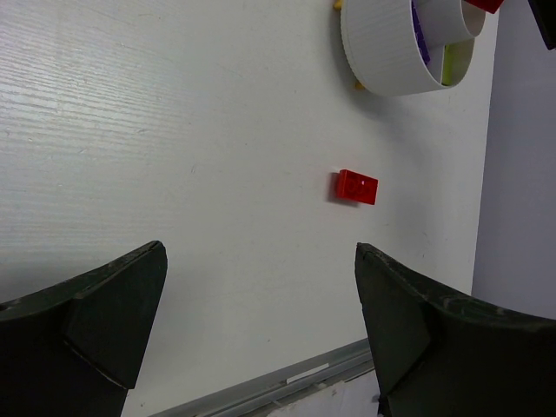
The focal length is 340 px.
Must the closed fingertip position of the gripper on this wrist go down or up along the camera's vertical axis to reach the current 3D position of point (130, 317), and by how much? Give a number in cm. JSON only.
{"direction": "down", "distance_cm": 1.9}

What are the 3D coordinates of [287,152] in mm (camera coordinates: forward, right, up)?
(344, 16, 60)

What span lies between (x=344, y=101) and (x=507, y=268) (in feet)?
1.876

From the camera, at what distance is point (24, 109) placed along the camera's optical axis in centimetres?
20.5

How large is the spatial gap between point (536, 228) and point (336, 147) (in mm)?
543

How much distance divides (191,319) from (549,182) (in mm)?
728

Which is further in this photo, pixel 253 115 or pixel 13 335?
pixel 253 115

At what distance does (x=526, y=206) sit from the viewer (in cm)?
68.3

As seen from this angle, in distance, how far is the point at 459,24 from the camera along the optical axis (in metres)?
0.313

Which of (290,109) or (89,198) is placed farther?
(290,109)

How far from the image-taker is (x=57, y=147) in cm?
21.7

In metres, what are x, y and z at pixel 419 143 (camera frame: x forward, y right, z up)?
(0.512, 0.223, 0.102)

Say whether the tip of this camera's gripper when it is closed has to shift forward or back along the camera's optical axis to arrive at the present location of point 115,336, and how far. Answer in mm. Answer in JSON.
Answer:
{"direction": "back", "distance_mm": 47}

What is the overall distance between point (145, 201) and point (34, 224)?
0.236 feet

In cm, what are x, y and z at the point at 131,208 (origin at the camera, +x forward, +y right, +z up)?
(25.1, -10.3, 0.2)

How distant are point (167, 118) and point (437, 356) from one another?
24.4 cm

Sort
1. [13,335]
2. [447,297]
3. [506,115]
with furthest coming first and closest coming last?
[506,115], [447,297], [13,335]

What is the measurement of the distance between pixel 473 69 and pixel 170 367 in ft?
2.262

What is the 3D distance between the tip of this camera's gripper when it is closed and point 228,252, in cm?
16.4

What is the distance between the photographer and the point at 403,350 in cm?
9.4

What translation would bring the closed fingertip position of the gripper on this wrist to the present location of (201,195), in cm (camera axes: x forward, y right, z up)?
(13.7, -5.3, 3.0)

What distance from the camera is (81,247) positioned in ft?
0.759

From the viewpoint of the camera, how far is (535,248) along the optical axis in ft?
2.203

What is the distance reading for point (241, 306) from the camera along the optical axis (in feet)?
1.064

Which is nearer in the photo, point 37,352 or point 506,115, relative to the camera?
point 37,352

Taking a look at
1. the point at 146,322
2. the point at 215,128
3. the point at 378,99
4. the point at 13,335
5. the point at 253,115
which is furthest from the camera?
the point at 378,99

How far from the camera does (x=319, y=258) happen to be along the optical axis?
15.31 inches
